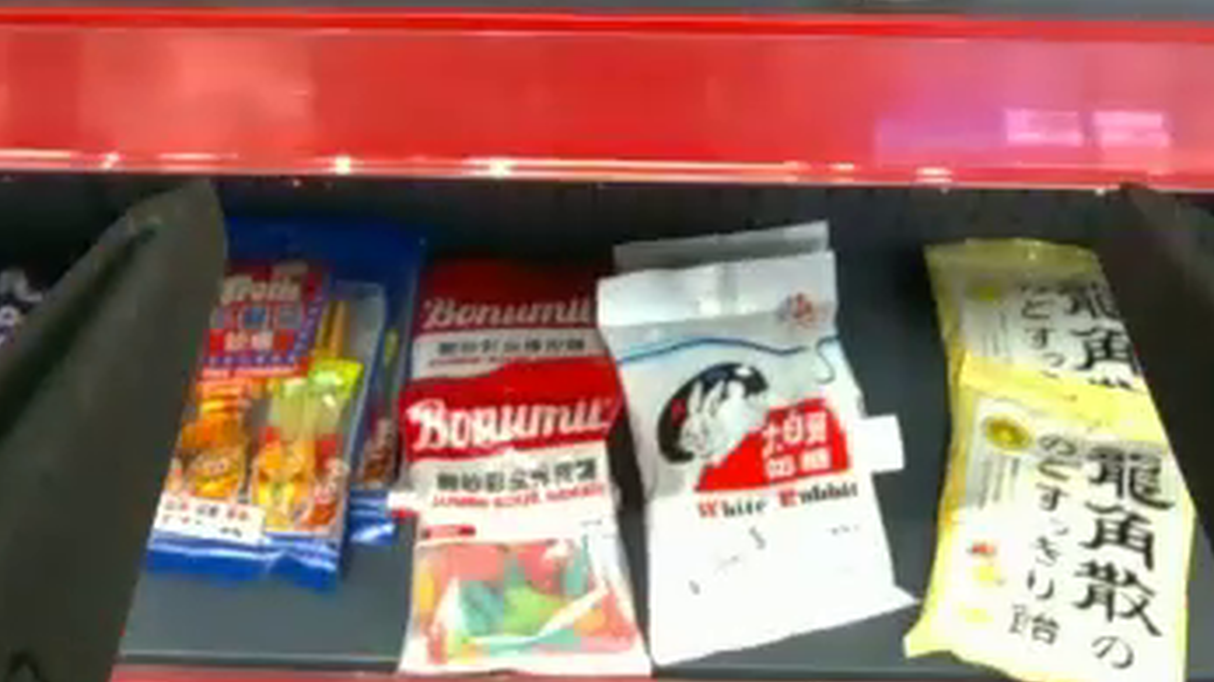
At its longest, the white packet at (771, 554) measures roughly 20.5cm.
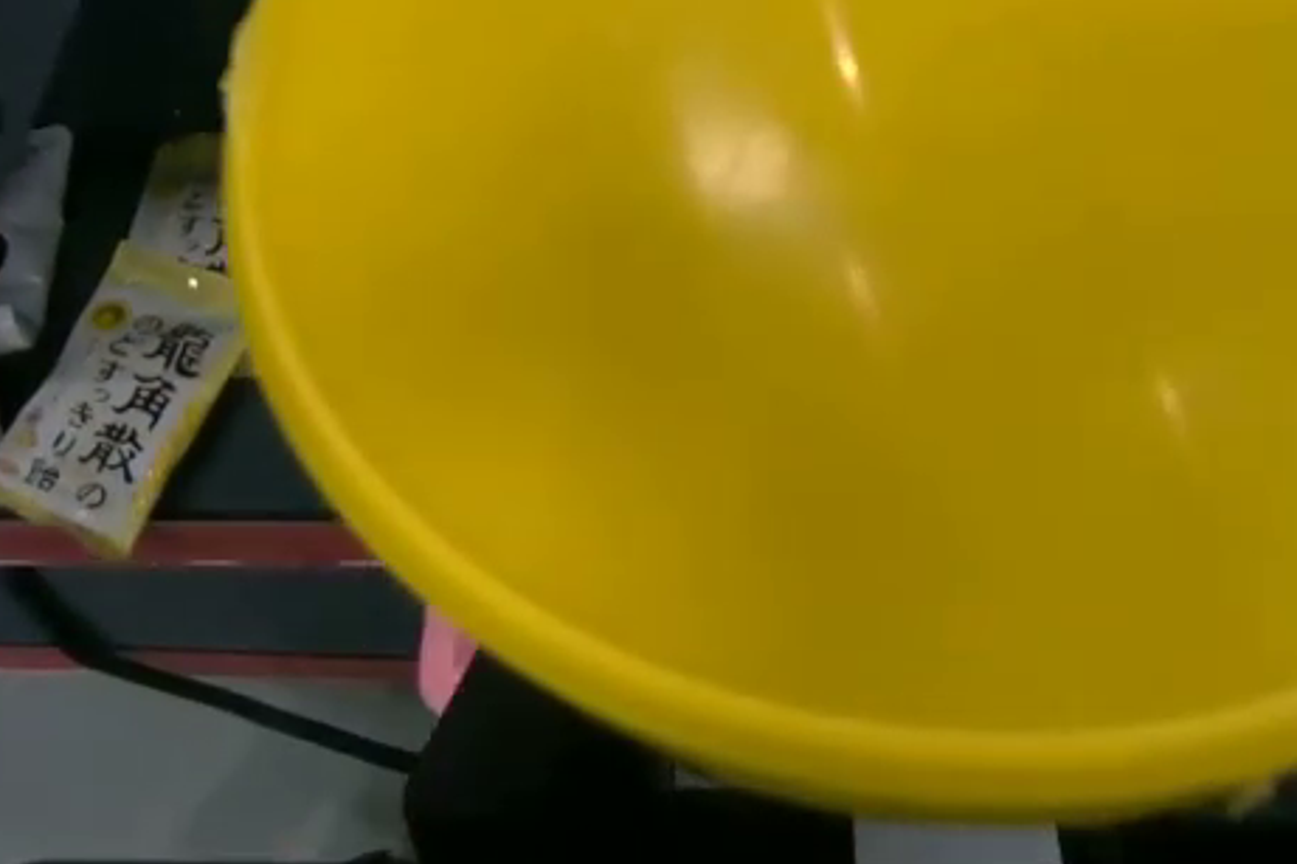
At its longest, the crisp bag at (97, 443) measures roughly 18.3cm.
